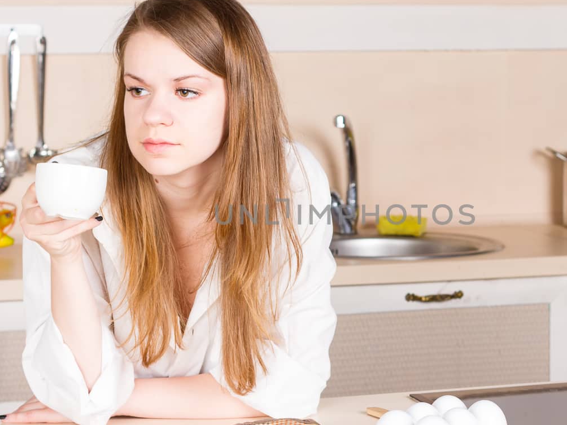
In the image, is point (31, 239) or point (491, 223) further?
point (491, 223)

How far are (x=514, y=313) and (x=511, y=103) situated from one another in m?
0.85

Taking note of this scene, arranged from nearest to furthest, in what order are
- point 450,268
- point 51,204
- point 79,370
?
point 51,204, point 79,370, point 450,268

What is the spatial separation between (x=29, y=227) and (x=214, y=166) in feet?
1.28

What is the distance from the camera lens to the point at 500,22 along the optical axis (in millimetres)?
2886

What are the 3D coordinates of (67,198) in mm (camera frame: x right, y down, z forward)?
(-230, -15, 1100)

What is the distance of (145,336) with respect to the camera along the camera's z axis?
1449mm

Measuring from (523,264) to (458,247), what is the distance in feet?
1.24

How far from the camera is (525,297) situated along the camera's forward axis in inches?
91.4

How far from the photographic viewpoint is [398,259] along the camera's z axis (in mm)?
2317

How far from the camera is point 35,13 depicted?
2.68 m

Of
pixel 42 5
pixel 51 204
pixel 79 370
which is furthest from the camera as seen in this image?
pixel 42 5

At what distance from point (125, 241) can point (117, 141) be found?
6.0 inches

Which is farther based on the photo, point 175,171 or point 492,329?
point 492,329

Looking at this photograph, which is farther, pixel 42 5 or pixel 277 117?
pixel 42 5

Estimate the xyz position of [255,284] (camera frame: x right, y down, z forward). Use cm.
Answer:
(-4, 10, 141)

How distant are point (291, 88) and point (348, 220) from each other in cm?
40

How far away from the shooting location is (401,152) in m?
2.90

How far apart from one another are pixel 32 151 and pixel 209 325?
4.52 ft

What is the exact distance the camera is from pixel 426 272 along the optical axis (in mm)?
2261

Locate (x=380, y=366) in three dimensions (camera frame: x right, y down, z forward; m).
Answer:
(0.22, 0.35, 2.29)

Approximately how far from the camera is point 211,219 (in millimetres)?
1495

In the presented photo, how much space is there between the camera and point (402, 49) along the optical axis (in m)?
2.85
